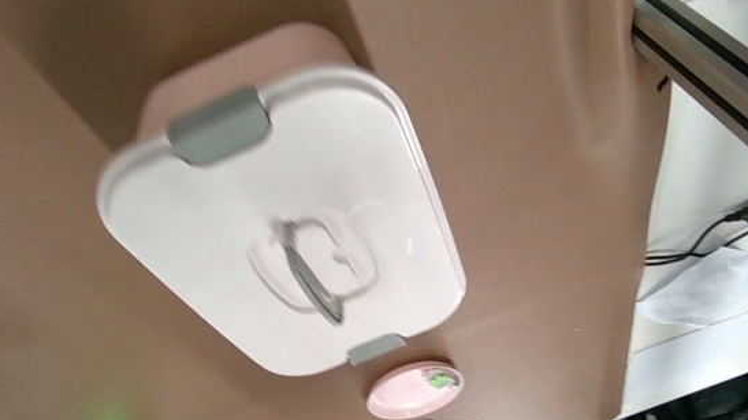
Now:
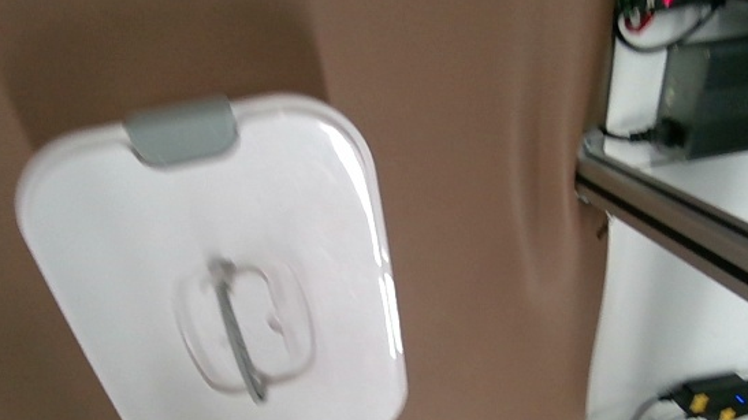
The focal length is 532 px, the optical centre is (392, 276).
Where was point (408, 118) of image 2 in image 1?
[437, 4]
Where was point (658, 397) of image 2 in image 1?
[724, 218]
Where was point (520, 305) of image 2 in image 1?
[574, 163]
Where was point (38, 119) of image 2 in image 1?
[80, 93]
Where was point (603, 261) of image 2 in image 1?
[665, 105]
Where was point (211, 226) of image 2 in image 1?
[266, 199]
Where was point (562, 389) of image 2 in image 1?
[622, 227]
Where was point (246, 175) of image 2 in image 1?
[287, 152]
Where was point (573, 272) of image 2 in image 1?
[631, 122]
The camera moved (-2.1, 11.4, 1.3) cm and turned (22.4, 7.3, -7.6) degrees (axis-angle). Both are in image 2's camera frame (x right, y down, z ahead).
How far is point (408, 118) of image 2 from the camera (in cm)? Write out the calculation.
In image 1: (437, 4)
Lens distortion: small
With the camera's turn undone = (437, 4) rotated by (-22.4, -7.3, 7.6) degrees = (386, 236)
Parallax in y = 236 − 118 = 118 px
Pixels from centre = 236 − 276 = -40 px
Depth = (focal length × move down − pixels from centre × move ahead) / parallax = (532 × 11.4 − (-40) × 1.3) / 118 = (6064.8 − (-52)) / 118 = 6116.8 / 118 = 51.8 cm
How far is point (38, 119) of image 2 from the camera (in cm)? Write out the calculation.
In image 1: (80, 93)
Lens distortion: small
With the camera's turn undone = (80, 93) rotated by (-22.4, -7.3, 7.6) degrees = (22, 258)
Parallax in y = 258 − 119 = 139 px
Pixels from centre = 258 − 276 = -18 px
Depth = (focal length × move down − pixels from centre × move ahead) / parallax = (532 × 11.4 − (-18) × 1.3) / 139 = (6064.8 − (-23.4)) / 139 = 6088.2 / 139 = 43.8 cm
